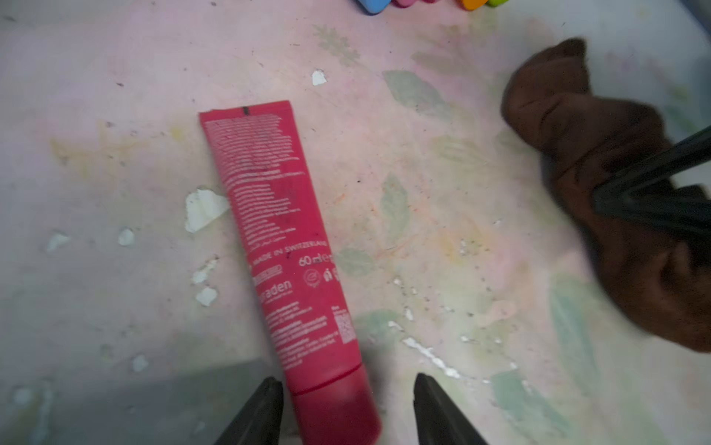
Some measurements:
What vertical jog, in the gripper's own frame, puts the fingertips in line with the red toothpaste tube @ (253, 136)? 7.5 cm up
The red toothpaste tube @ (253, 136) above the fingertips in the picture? yes
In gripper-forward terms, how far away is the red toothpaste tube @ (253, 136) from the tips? about 5.7 cm
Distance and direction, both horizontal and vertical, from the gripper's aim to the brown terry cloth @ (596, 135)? 14.6 cm to the right and 7.2 cm up
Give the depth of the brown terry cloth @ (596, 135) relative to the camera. about 14.7 cm
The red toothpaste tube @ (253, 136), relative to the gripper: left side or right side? left
